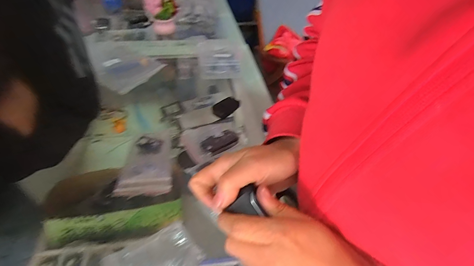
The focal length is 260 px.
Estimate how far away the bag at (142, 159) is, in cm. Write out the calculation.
Opposite edges: (145, 134), (145, 195)
Real span ≈ 9.4 cm
Span in pixels = 195 - 134 = 61 px
Distance from the camera = focal length × real span / span in pixels = 260 × 9.4 / 61 = 40.1 cm
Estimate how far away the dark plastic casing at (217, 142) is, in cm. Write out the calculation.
Opposite edges: (202, 149), (237, 134)
Real span ≈ 6.3 cm
Span in pixels = √((237 - 202)² + (149 - 134)²) = 38 px
Distance from the camera = focal length × real span / span in pixels = 260 × 6.3 / 38 = 43.1 cm
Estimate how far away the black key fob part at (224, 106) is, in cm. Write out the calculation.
Opposite edges: (214, 115), (236, 99)
Real span ≈ 5.2 cm
Span in pixels = √((236 - 214)² + (115 - 99)²) = 27 px
Distance from the camera = focal length × real span / span in pixels = 260 × 5.2 / 27 = 50.1 cm
